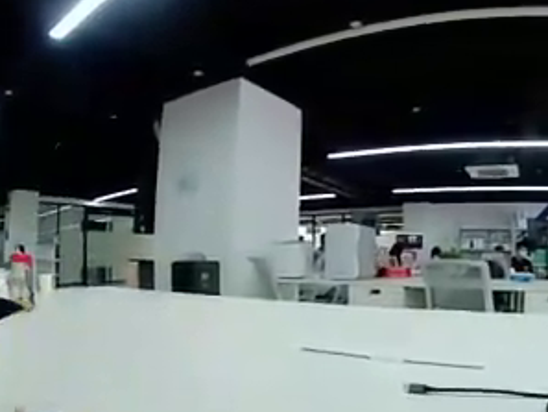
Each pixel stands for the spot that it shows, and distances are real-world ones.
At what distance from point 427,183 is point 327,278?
3.045 metres

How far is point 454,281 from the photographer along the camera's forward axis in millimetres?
2027

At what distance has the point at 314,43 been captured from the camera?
304.2 centimetres

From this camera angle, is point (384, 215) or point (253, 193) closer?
point (253, 193)

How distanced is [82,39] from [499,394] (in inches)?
141.02

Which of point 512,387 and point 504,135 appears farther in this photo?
point 504,135

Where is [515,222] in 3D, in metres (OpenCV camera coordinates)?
(3.469, 0.121, 4.874)

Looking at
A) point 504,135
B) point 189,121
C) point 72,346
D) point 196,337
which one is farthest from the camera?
point 504,135

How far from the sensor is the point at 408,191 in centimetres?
536.7

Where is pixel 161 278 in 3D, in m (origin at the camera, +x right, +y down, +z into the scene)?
(-1.117, 0.677, 3.692)

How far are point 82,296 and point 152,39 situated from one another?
238.3 cm

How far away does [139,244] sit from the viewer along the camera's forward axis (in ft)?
13.270

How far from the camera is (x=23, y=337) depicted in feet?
2.082

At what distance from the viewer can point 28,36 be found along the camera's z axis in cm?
261.7

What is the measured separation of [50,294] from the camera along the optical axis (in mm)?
1506

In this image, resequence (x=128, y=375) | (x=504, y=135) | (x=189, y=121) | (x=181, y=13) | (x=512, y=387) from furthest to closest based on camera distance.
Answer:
(x=504, y=135) > (x=189, y=121) > (x=181, y=13) > (x=128, y=375) > (x=512, y=387)

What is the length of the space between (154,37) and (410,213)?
4.439 meters

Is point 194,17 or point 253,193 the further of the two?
point 253,193

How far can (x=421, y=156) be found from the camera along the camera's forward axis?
5.025 metres

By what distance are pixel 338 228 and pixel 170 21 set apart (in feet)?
6.921

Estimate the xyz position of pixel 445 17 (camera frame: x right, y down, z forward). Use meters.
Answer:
(1.209, -1.464, 2.473)

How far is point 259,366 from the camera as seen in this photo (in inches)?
20.08

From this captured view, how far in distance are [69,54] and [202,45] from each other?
4.071 feet
